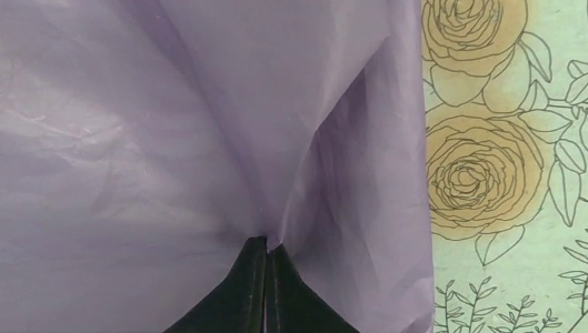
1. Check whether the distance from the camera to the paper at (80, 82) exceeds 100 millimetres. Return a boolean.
true
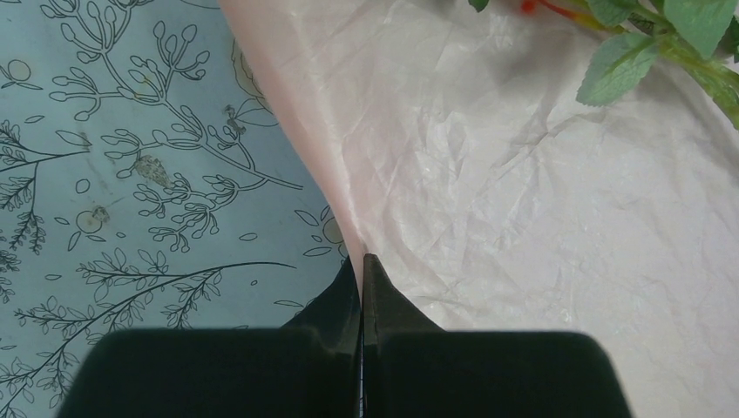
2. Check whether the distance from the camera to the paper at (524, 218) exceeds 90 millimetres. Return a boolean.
true
